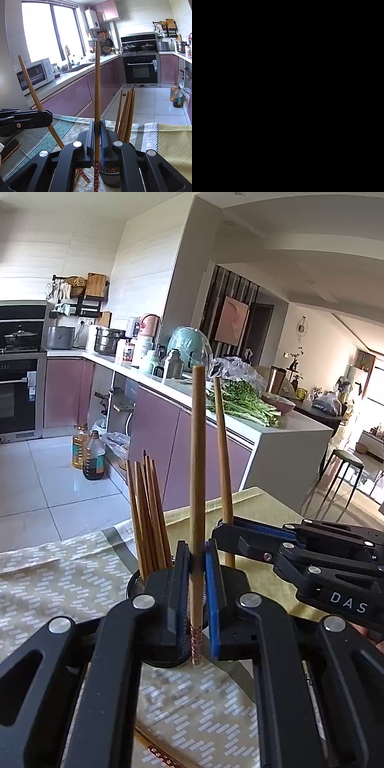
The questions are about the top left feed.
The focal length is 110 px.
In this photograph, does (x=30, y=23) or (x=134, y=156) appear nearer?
(x=134, y=156)

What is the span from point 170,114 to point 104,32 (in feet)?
8.039

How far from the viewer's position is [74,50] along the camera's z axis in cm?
208.1

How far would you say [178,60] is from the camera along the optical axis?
57.48 inches

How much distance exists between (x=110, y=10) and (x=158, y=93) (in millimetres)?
2233

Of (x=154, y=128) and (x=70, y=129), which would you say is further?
(x=70, y=129)

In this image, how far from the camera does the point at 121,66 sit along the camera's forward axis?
2.342 m

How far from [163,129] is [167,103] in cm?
161.2

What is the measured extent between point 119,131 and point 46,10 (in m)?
2.138

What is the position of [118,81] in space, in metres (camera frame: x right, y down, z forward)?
(0.495, -0.325, 2.334)

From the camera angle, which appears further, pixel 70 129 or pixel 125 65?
pixel 125 65

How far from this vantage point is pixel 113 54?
2.532 meters

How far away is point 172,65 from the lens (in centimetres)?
177.3

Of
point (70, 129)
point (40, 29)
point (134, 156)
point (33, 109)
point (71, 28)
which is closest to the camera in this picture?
point (134, 156)

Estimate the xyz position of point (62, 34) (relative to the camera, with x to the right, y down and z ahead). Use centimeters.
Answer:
(-63.2, -116.4, 175.0)

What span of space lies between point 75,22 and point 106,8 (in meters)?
0.863

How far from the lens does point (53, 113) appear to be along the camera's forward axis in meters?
0.830

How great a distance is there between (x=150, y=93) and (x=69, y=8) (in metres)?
2.574

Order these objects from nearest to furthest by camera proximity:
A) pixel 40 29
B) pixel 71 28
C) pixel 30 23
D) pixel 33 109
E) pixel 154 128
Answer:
1. pixel 154 128
2. pixel 33 109
3. pixel 30 23
4. pixel 40 29
5. pixel 71 28

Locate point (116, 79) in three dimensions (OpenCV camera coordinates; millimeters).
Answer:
(435, -354, 2225)

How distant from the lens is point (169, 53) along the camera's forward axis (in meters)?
1.663

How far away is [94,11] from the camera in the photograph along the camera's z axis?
82.27 inches

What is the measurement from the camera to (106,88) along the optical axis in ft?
5.737
